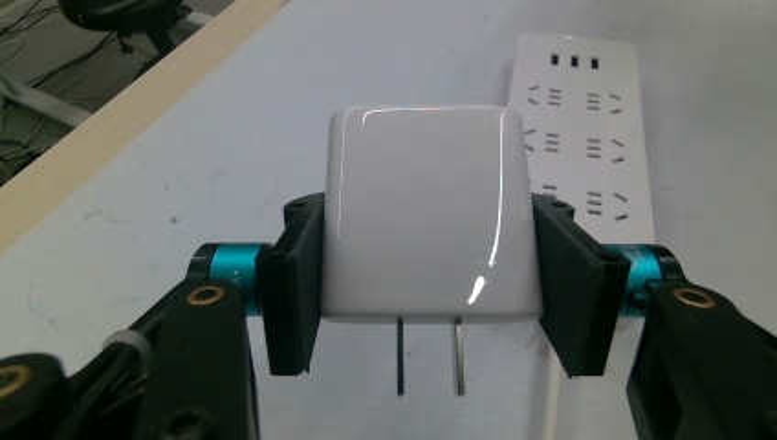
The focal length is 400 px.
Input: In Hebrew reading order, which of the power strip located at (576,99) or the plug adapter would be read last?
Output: The plug adapter.
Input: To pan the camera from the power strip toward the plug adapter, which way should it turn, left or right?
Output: Left.
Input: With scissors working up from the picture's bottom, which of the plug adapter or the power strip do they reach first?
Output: The plug adapter.
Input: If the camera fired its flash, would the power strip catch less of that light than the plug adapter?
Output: Yes.
